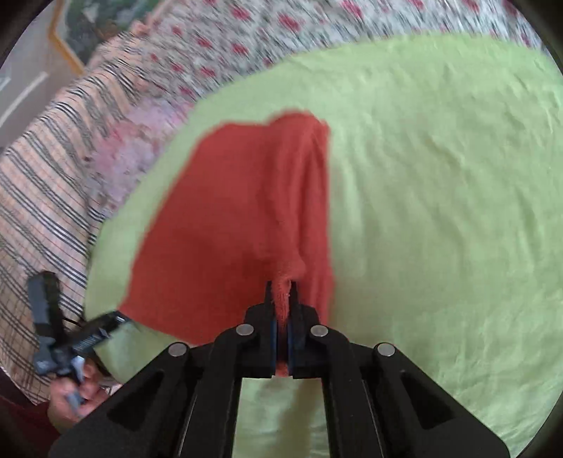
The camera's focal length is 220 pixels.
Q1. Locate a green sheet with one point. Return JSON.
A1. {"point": [439, 212]}

